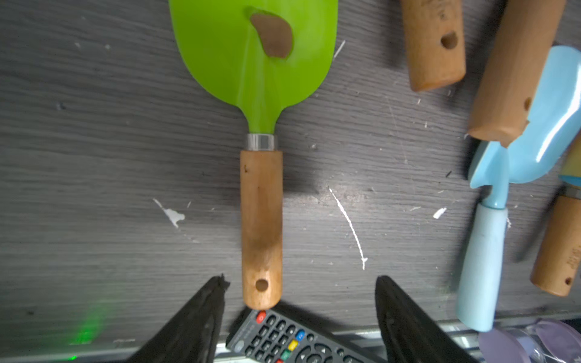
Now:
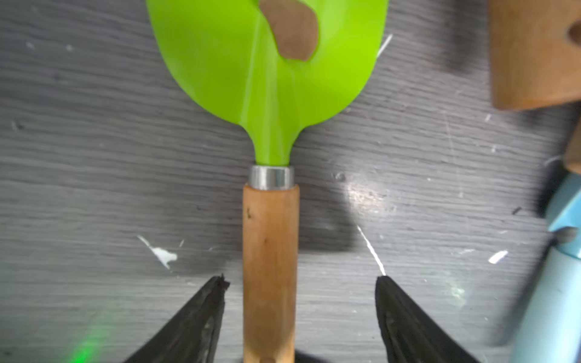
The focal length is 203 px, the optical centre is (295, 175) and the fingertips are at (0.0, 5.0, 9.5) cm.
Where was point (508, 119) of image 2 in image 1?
[433, 102]
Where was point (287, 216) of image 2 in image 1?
[274, 170]
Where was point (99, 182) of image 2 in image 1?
[123, 153]
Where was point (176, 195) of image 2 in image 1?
[186, 163]
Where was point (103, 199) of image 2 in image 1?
[126, 167]
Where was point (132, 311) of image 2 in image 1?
[145, 267]
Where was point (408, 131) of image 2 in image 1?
[362, 111]
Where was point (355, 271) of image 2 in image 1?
[329, 227]
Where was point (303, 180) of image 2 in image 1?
[286, 150]
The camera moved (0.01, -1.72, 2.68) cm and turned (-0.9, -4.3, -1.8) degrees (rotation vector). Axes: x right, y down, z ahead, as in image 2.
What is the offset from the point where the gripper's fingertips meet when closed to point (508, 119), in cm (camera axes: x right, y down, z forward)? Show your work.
Match in image 1: (433, 102)
Lens distortion: small
With the camera's turn undone = (433, 102) rotated by (0.9, 4.3, 1.8) degrees = (460, 99)
Shift in x = 460 - 508 = -48 px
Pixels from centre = 460 - 295 = 165 px
Depth = (focal length * move right - pixels from centre * move ahead) / shift = (203 * 0.01 - 165 * 2.68) / (-48) = (2.03 - 442.2) / (-48) = -440.17 / (-48) = 9.2 cm
Right of the camera = (x - centre x) * depth / focal length = (508 - 295) * 9.2 / 203 = 9.7 cm
Down from the camera = (y - centre y) * depth / focal length = (119 - 175) * 9.2 / 203 = -2.5 cm
Offset = (right, down, depth) - fingertips = (9.7, -2.5, 9.2) - (0.0, 5.0, 9.5) = (9.7, -7.5, -0.3) cm
Between the fingers? no
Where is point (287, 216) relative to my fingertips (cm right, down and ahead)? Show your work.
Match in image 1: (274, 170)
Lens distortion: small
With the camera's turn undone = (274, 170) rotated by (0.9, 4.3, 1.8) degrees = (290, 166)
Shift in y = 166 - 216 = -50 px
Pixels from centre = 166 - 175 = -9 px
Depth = (focal length * move down - pixels from centre * move ahead) / shift = (203 * (-1.72) - (-9) * 2.68) / (-50) = (-349.16 - (-24.12)) / (-50) = -325.04 / (-50) = 6.5 cm
Right of the camera = (x - centre x) * depth / focal length = (287 - 295) * 6.5 / 203 = -0.3 cm
Down from the camera = (y - centre y) * depth / focal length = (216 - 175) * 6.5 / 203 = 1.3 cm
Offset = (right, down, depth) - fingertips = (-0.3, 1.3, 6.5) - (0.0, 5.0, 9.5) = (-0.3, -3.7, -3.0) cm
Between the fingers? no
